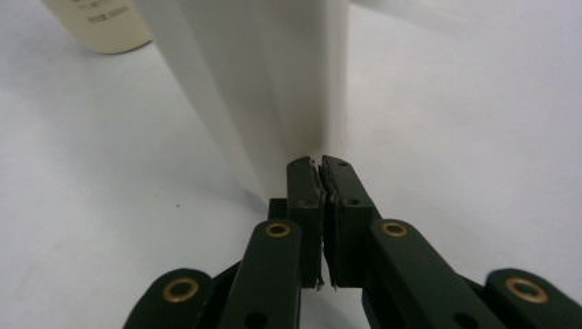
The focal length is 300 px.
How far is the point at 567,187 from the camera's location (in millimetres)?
121

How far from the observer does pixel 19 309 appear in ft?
0.418

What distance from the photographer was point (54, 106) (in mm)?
188

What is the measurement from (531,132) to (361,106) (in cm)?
7.7

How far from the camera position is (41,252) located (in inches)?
5.47

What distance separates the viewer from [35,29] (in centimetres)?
23.6

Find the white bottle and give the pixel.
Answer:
[275, 89]

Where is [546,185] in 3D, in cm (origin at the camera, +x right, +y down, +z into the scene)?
(10.6, 0.9, 12.2)

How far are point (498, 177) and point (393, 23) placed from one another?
0.110 m

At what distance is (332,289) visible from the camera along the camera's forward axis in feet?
0.376

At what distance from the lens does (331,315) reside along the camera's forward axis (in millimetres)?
110

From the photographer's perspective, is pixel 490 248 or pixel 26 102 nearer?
pixel 490 248

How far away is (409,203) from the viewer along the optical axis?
0.127 metres

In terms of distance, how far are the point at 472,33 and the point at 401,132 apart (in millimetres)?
82

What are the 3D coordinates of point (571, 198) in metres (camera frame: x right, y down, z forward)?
(0.113, 0.014, 0.119)

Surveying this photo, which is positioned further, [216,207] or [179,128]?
[179,128]

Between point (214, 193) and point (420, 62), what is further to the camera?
point (420, 62)

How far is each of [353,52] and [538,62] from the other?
0.095 metres
